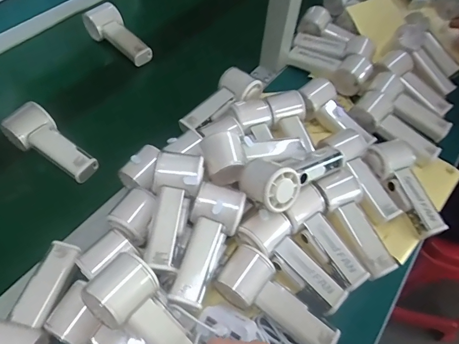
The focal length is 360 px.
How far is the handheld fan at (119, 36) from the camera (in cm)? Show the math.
Edge pixels: (92, 8), (140, 66)
Actual size ≈ 14.7 cm
Apparent size = sqrt((140 - 92)^2 + (66 - 8)^2) = 75 px
Depth = focal length * actual size / apparent size = 360 * 14.7 / 75 = 70.6 cm
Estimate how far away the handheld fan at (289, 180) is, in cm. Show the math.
Edge pixels: (238, 181), (343, 164)
Actual size ≈ 14.3 cm
Apparent size = sqrt((343 - 238)^2 + (181 - 164)^2) = 106 px
Depth = focal length * actual size / apparent size = 360 * 14.3 / 106 = 48.6 cm
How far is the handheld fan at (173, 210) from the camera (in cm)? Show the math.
Edge pixels: (181, 153), (165, 271)
Actual size ≈ 14.5 cm
Apparent size = sqrt((181 - 165)^2 + (271 - 153)^2) = 119 px
Depth = focal length * actual size / apparent size = 360 * 14.5 / 119 = 43.9 cm
